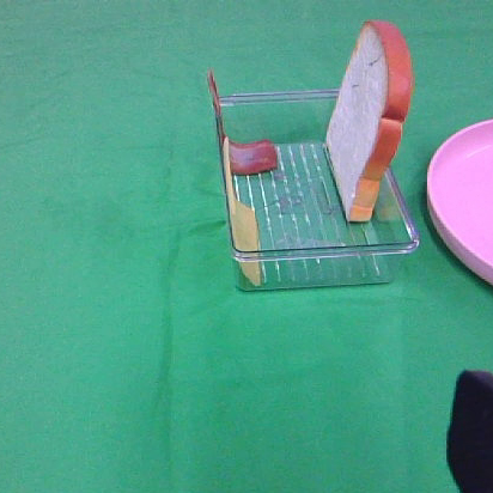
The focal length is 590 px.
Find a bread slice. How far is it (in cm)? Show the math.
Location: (369, 114)
Edge pixels: (342, 203), (396, 28)
Apparent size = sqrt((396 - 342)^2 + (203 - 28)^2) = 183 px
True size: about 13.9 cm
Distance from the camera = focal length * true size / apparent size = 590 * 13.9 / 183 = 44.8 cm
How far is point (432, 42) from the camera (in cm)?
67.6
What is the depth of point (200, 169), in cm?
53.5
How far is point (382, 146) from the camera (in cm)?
42.8
